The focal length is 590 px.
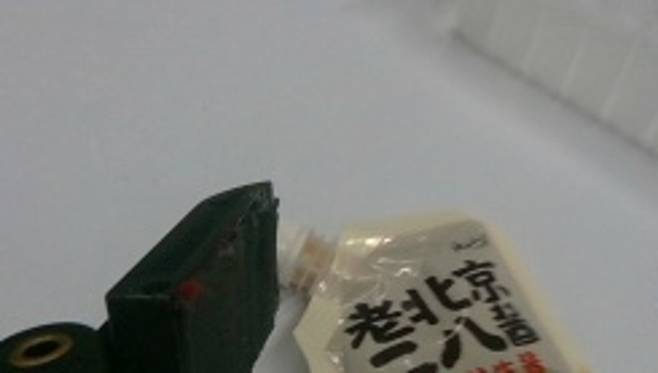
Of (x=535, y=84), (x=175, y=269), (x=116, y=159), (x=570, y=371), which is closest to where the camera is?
(x=175, y=269)

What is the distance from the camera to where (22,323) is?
190 millimetres

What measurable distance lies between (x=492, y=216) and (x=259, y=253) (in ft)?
0.550

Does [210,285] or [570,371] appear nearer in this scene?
[210,285]

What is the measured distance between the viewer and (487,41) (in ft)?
1.048

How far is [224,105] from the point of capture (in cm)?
27.2

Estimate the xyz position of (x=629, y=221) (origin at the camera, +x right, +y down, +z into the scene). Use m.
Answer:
(0.135, 0.016, 0.245)

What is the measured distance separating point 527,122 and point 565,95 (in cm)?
3.1

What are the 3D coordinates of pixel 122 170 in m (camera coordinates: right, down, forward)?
(-0.078, -0.006, 0.239)

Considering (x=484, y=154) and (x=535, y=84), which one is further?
(x=535, y=84)

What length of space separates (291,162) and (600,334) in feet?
0.462

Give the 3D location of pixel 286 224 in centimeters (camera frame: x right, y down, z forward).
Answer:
(-1.5, 1.4, 22.1)

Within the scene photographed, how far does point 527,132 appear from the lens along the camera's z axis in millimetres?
283

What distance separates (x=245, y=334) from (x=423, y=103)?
0.221m

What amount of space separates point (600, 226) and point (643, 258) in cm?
2.2

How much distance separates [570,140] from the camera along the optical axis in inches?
11.10

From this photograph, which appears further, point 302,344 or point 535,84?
point 535,84

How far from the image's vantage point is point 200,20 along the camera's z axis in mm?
319

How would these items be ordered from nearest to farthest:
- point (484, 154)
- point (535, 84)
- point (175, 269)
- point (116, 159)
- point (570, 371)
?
point (175, 269)
point (570, 371)
point (116, 159)
point (484, 154)
point (535, 84)

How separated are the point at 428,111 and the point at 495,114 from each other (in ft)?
0.118

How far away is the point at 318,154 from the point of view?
10.07 inches

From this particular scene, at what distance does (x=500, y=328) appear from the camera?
0.177 m

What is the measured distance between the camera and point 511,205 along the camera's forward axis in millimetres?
245
